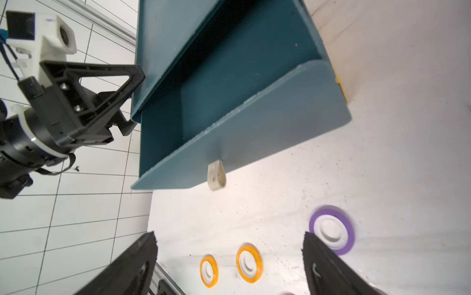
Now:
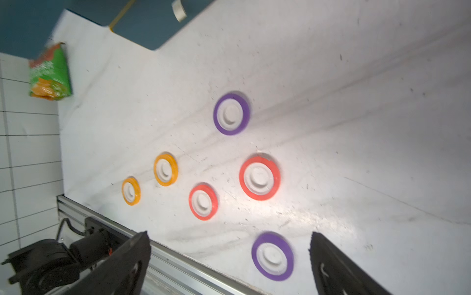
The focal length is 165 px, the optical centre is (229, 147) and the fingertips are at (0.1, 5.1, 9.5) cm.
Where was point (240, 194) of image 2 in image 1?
out of view
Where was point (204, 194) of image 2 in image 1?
out of view
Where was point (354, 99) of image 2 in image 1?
out of view
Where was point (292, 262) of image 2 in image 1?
out of view
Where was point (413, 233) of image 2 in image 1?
out of view
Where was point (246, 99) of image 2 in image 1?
[350, 219]
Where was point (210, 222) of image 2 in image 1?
out of view
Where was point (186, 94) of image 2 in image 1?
[276, 194]
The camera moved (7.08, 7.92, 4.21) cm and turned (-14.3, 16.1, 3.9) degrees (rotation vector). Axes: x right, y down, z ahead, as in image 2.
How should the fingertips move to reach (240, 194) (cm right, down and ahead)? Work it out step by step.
Match in image 1: out of view, so can't triangulate
Depth ≈ 23.8 cm
Right of the camera ≈ 1.6 cm
Down from the camera ≈ 6.3 cm
Offset = (right, down, depth) − fingertips = (1.6, 6.3, 23.8) − (0.1, 5.1, 9.5) = (1.5, 1.2, 14.3) cm
Between the fingers? no
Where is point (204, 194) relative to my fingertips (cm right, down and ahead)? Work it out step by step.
Match in image 1: out of view, so can't triangulate
Depth ≈ 26.7 cm
Right of the camera ≈ -4.0 cm
Down from the camera ≈ 7.0 cm
Offset = (right, down, depth) − fingertips = (-4.0, 7.0, 26.7) − (0.1, 5.1, 9.5) = (-4.1, 1.9, 17.2) cm
Between the fingers? no
